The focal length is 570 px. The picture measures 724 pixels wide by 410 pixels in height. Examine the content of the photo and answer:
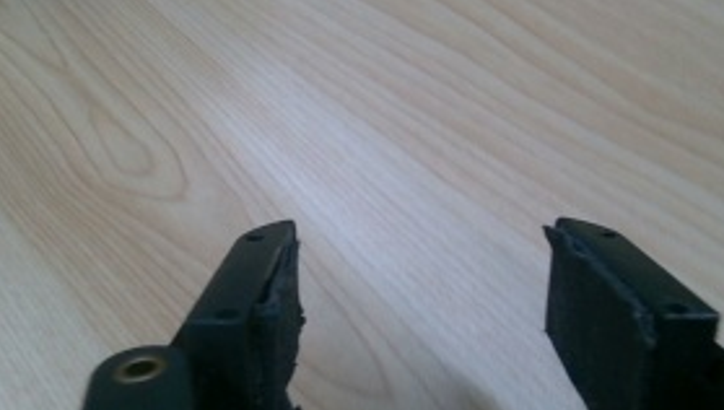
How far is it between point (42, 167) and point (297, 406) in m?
0.101

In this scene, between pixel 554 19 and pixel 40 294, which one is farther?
pixel 554 19

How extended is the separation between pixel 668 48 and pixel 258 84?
0.464 feet

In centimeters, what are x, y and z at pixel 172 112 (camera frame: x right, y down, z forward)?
(-5.7, -2.8, 17.3)

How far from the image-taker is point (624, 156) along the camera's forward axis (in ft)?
0.545

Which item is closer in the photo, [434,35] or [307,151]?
[307,151]

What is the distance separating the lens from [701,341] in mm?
65

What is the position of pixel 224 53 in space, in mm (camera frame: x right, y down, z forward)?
(-45, -50, 189)

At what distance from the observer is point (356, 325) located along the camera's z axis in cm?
13.5

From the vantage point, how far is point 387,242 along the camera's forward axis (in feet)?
0.486

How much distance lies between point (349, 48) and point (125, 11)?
0.080 m

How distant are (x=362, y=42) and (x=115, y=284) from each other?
11.0cm

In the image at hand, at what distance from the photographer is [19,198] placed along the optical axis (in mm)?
155

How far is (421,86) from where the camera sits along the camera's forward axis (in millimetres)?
181

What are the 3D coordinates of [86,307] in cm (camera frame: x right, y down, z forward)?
(-6.6, 2.5, 13.7)

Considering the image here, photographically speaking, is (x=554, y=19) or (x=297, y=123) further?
(x=554, y=19)

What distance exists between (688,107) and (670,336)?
0.140 m

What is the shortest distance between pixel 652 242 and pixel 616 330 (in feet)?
0.291

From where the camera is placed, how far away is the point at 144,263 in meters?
0.144

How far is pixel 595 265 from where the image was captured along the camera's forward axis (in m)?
0.079

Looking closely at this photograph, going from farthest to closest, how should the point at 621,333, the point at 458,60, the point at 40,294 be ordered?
1. the point at 458,60
2. the point at 40,294
3. the point at 621,333

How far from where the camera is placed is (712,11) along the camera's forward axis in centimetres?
20.7

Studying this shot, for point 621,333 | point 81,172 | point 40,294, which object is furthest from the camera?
point 81,172
